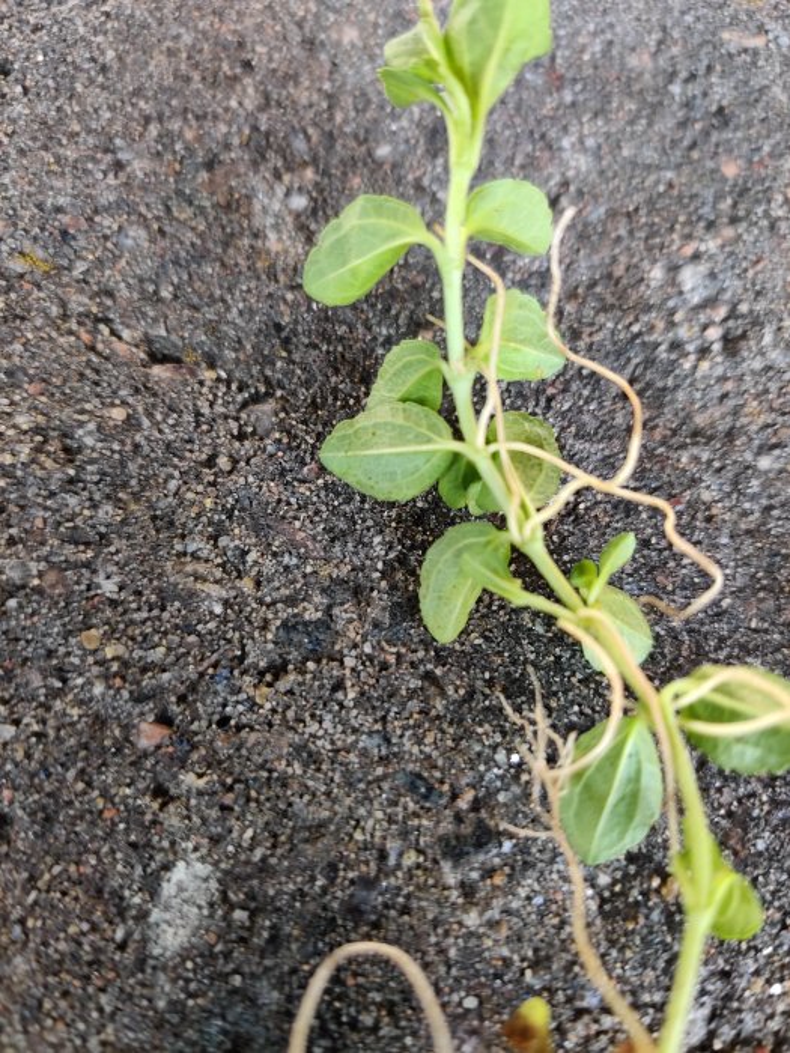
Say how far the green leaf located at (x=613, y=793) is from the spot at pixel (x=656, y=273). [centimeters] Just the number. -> 6.7
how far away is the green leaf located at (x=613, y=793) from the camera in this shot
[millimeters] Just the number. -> 134
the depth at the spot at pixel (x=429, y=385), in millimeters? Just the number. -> 156
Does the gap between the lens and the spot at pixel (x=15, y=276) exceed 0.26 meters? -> nope
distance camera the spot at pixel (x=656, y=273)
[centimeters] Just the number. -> 17.2
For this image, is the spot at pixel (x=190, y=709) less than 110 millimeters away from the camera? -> nope
